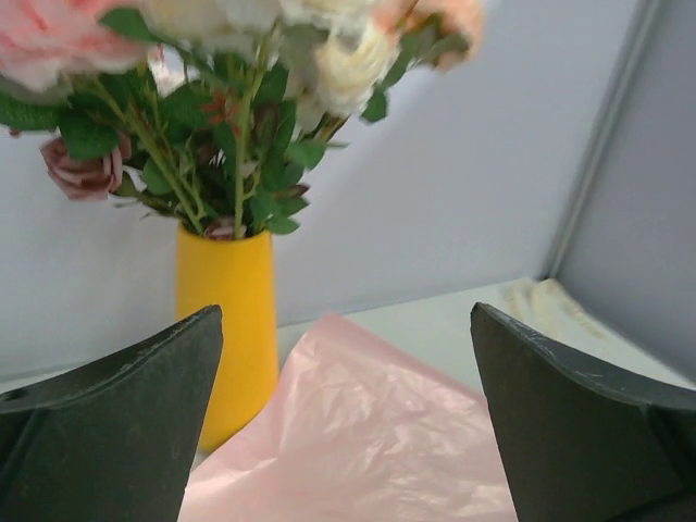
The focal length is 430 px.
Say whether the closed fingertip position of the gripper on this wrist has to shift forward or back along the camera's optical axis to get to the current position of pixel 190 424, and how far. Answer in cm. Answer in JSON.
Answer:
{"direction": "back", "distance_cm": 3.2}

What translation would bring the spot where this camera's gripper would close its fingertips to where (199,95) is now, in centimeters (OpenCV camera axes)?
(-9.5, -12.1, 11.8)

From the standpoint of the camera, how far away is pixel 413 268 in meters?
0.800

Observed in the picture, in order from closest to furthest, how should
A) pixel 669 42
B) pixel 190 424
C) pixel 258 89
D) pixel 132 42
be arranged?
pixel 190 424 → pixel 132 42 → pixel 258 89 → pixel 669 42

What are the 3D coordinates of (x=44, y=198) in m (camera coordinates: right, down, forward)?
(-0.367, -0.071, 0.498)

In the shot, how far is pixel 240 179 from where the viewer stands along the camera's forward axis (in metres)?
0.320

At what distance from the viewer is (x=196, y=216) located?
1.172 feet

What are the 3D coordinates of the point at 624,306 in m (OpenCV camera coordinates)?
(0.559, 0.098, 0.852)

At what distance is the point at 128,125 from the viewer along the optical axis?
270 millimetres

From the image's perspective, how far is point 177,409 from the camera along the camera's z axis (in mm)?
109

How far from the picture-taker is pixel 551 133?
799 millimetres

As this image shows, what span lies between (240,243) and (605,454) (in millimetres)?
345

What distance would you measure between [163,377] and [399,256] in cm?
68.3

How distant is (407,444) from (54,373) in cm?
49.5

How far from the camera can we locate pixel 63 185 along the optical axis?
25.9cm

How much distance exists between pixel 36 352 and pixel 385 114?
576 mm

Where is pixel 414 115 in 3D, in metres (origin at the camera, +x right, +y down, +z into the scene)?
(0.098, -0.220, 0.652)

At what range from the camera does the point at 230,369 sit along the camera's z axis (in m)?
0.433

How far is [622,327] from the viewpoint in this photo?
854 mm

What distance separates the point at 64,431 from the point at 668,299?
0.957 meters

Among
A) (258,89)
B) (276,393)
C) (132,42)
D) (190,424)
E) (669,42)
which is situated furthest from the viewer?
(669,42)

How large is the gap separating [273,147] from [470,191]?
54.5cm

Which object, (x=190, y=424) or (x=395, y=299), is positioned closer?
(x=190, y=424)

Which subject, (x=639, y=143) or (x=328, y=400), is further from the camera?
(x=639, y=143)

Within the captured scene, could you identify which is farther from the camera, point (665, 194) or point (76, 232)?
point (665, 194)

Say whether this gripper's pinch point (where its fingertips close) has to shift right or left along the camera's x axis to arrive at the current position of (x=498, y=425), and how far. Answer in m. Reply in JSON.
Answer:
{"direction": "right", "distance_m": 0.045}

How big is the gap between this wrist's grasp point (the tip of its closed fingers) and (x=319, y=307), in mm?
601
